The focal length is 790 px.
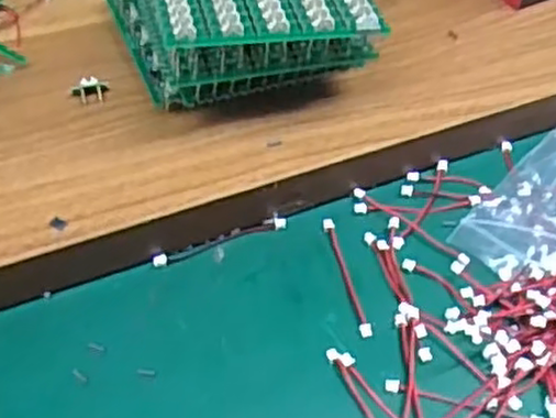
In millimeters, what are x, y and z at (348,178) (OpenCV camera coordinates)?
(32, -13, 350)

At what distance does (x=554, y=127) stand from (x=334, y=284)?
0.479ft

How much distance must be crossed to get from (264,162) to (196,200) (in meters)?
0.033

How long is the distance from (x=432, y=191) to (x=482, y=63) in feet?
0.239

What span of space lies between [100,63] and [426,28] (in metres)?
0.161

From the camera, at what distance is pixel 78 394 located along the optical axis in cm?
27.7

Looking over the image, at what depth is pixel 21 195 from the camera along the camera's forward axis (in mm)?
302

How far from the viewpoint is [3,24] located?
0.367 metres

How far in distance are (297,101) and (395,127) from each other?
1.76 inches

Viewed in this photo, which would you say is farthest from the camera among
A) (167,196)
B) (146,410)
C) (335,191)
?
(335,191)

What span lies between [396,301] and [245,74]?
0.361 feet

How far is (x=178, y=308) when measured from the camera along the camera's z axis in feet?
0.998

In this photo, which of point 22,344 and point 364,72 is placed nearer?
point 22,344

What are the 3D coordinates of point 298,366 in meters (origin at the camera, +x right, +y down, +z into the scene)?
(0.008, 0.059, 0.294)

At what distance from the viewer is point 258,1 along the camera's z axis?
31.0cm

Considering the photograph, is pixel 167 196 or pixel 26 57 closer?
pixel 167 196

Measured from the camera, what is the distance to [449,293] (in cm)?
31.6

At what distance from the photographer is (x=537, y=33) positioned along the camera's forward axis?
396mm

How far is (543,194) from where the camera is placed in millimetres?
351

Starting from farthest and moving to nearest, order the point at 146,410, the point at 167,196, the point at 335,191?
the point at 335,191 > the point at 167,196 > the point at 146,410

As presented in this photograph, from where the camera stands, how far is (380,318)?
0.308m

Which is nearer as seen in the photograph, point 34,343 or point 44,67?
point 34,343

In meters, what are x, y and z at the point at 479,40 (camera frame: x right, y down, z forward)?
(0.100, -0.084, 0.388)
